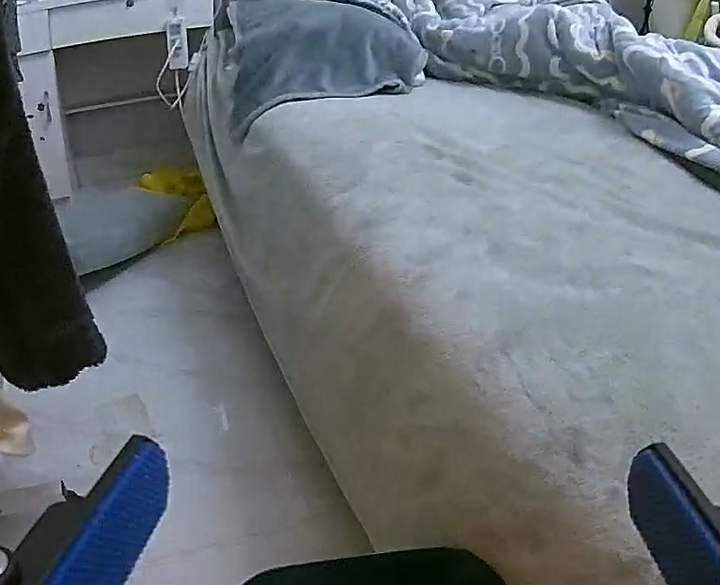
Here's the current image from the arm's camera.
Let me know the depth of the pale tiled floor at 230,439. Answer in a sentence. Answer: Along the camera's viewing axis, the pale tiled floor at 230,439 is 896 mm out.
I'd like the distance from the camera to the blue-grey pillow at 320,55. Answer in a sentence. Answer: The depth of the blue-grey pillow at 320,55 is 1097 mm.
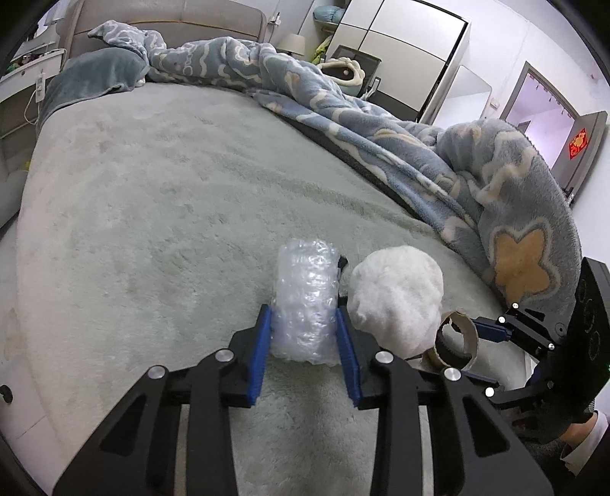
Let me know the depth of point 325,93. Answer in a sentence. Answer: Along the camera's viewing axis, point 325,93 is 437 mm out.
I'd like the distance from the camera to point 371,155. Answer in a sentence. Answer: The depth of point 371,155 is 367 mm.
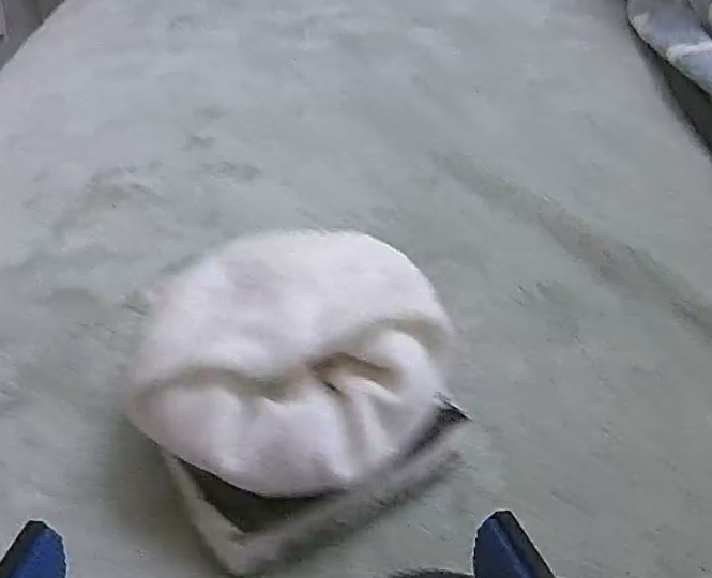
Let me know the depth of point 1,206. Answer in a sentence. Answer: Along the camera's viewing axis, point 1,206 is 261 mm out.
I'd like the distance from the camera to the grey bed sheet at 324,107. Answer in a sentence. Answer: The depth of the grey bed sheet at 324,107 is 349 mm.
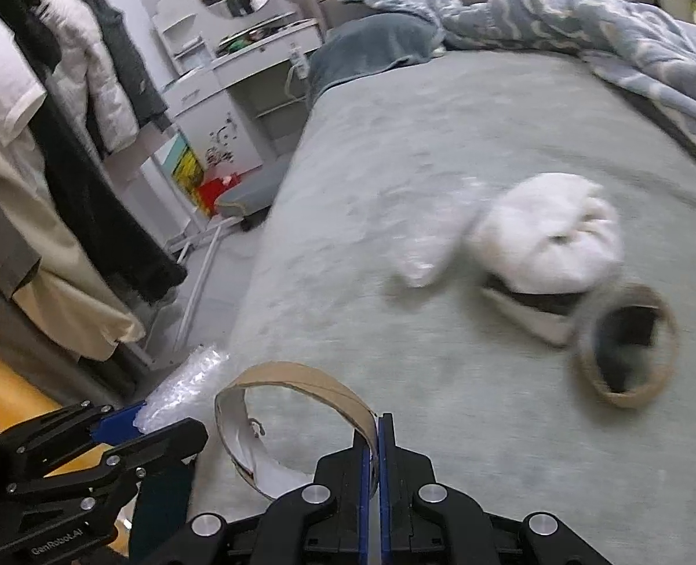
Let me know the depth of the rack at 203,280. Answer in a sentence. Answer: Along the camera's viewing axis, the rack at 203,280 is 1207 mm out.
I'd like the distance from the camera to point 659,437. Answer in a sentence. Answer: The depth of point 659,437 is 96 mm.
